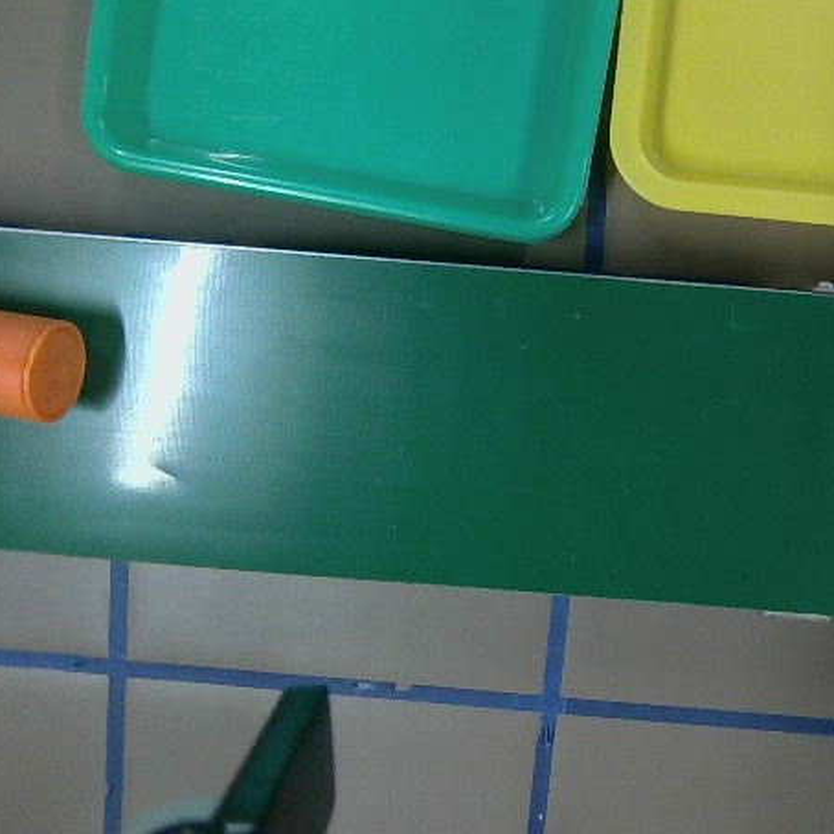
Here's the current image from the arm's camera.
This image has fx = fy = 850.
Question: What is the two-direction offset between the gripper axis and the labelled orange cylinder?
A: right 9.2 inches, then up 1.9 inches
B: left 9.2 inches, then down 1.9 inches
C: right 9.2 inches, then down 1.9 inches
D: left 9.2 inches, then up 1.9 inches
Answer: D

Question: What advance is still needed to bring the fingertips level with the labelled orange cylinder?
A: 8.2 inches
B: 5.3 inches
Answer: A

